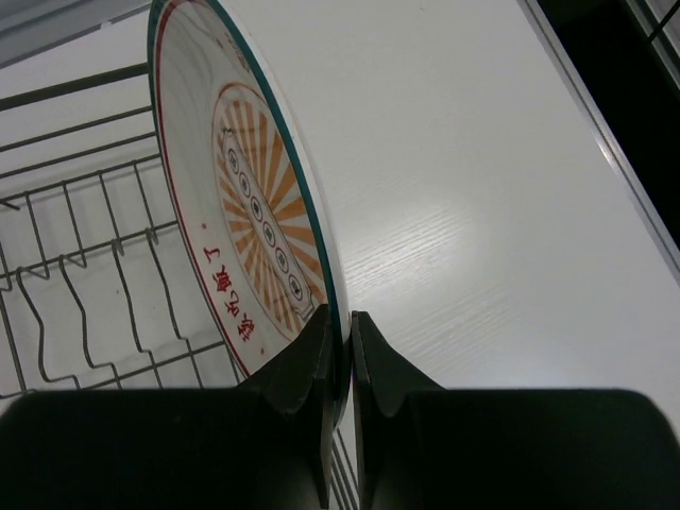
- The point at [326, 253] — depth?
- About 11.9 centimetres from the camera.
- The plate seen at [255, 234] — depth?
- About 20.2 centimetres from the camera.
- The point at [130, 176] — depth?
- About 37.6 centimetres from the camera.
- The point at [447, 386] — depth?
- About 37.7 centimetres from the camera.
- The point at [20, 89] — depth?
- About 37.7 centimetres from the camera.
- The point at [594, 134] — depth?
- About 42.2 centimetres from the camera.
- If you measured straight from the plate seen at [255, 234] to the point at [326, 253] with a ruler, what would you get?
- About 9.2 centimetres, straight-line.
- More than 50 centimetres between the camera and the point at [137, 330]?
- no
